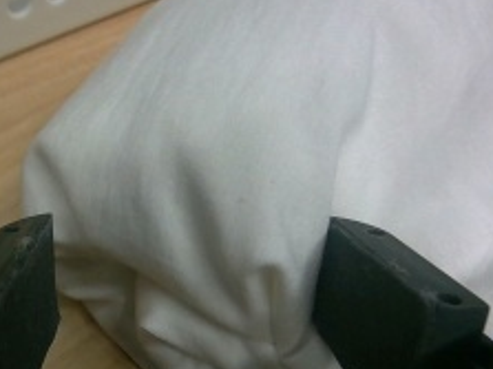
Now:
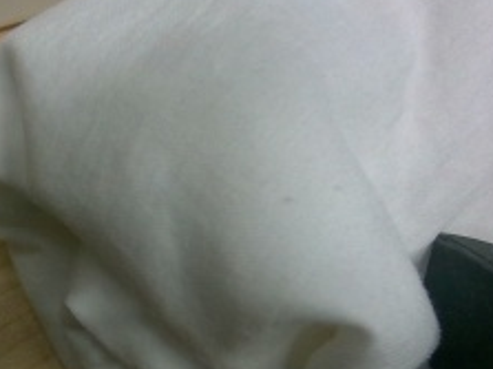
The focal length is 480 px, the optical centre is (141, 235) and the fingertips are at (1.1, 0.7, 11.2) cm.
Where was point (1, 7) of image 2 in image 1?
[61, 20]
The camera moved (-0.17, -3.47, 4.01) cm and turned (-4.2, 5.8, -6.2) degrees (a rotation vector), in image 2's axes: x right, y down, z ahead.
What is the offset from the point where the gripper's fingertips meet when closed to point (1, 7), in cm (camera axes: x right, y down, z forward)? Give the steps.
Same point in image 1: (61, 20)
Lens distortion: small
Corrected for the turn = (61, 20) rotated by (4.2, -5.8, 6.2) degrees = (33, -39)
Shift in y = -39 - 7 = -46 px
Pixels from centre = -39 - 235 = -274 px
Depth = (focal length * move down - pixels from centre * move ahead) / shift = (480 * (-3.47) - (-274) * 4.01) / (-46) = (-1665.6 - (-1098.74)) / (-46) = -566.86 / (-46) = 12.3 cm
Right of the camera = (x - centre x) * depth / focal length = (1 - 141) * 12.3 / 480 = -3.6 cm
Down from the camera = (y - centre y) * depth / focal length = (7 - 235) * 12.3 / 480 = -5.8 cm
Offset = (right, down, depth) - fingertips = (-3.6, -5.8, 12.3) - (1.1, 0.7, 11.2) = (-4.7, -6.5, 1.1) cm
Between the fingers? no
